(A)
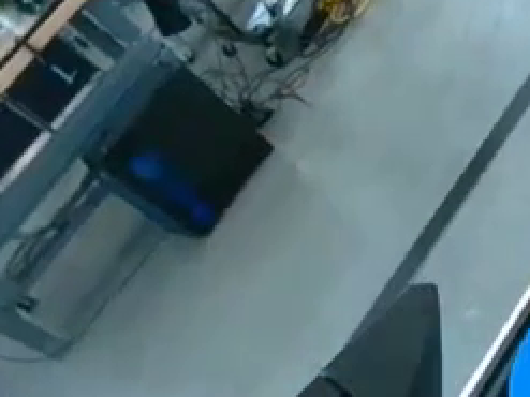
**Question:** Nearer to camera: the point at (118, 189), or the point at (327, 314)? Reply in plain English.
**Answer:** The point at (327, 314), by the look of it.

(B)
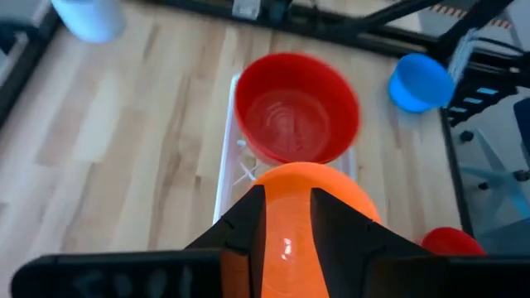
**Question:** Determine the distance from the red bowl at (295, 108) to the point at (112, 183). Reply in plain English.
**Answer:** I get 0.27 m.

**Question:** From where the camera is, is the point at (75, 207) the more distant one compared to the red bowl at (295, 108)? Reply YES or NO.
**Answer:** YES.

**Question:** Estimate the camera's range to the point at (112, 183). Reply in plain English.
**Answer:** 0.37 m from the camera.

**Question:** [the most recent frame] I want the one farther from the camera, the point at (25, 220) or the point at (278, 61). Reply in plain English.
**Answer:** The point at (25, 220) is further away.

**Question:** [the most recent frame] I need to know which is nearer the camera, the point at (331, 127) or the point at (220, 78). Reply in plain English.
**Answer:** Going with the point at (331, 127).

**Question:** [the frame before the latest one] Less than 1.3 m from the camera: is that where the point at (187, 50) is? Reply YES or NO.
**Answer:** NO.

